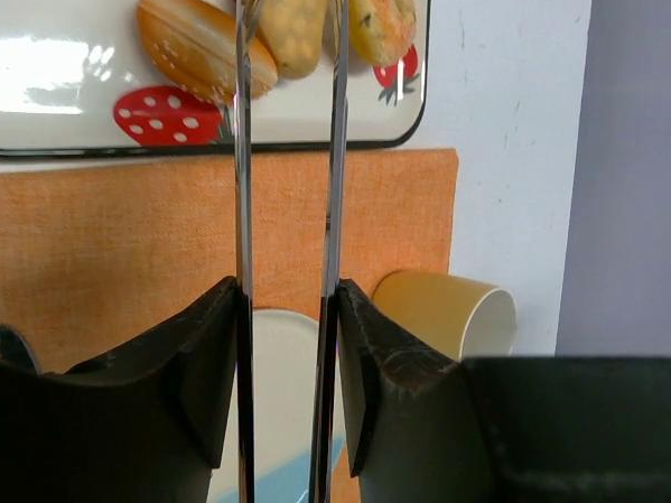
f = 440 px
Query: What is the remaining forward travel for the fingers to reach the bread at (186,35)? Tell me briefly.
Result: Approx. 5.3 inches.
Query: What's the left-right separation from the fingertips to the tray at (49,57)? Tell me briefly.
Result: Something like 4.9 inches left.
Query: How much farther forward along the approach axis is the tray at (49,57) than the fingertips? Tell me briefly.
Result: About 5.1 inches along the axis.
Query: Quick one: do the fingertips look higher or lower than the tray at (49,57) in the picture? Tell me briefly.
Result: In the picture, the fingertips appear lower than the tray at (49,57).
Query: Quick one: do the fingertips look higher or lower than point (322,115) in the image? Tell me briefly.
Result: The fingertips are lower in the image.
